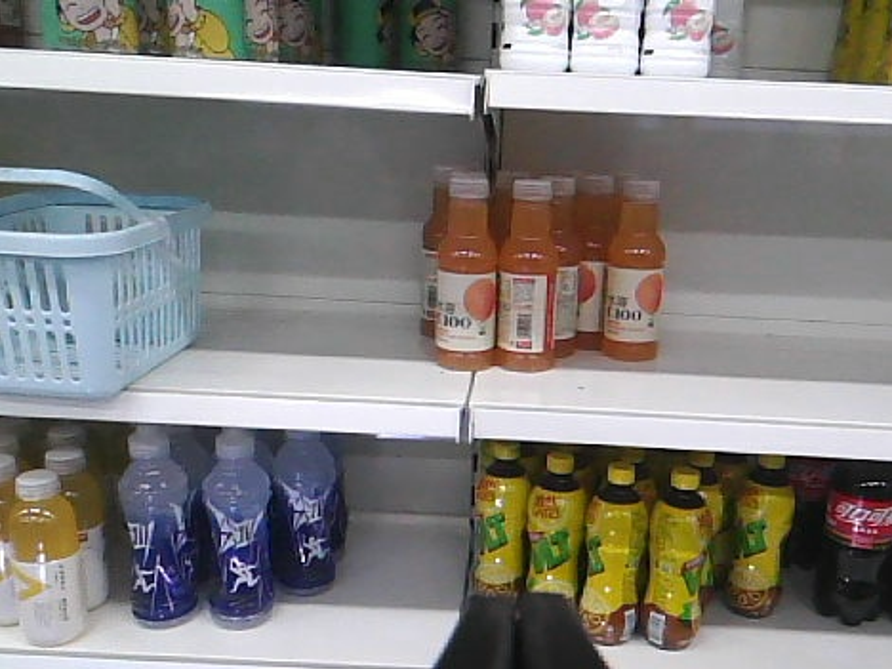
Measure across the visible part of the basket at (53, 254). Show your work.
True size: about 20.0 cm
Edges: (45, 397), (59, 171)
Size in the image = sqrt((59 - 45)^2 + (397 - 171)^2) = 226 px
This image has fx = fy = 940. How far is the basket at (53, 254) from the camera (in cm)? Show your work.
Distance from the camera = focal length * true size / size in the image = 940 * 20.0 / 226 = 83.2 cm
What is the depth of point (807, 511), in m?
1.15
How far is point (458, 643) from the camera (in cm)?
10.2
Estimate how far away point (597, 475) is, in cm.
103.6
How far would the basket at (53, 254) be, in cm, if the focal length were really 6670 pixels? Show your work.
Distance from the camera = focal length * true size / size in the image = 6670 * 20.0 / 226 = 590.3 cm
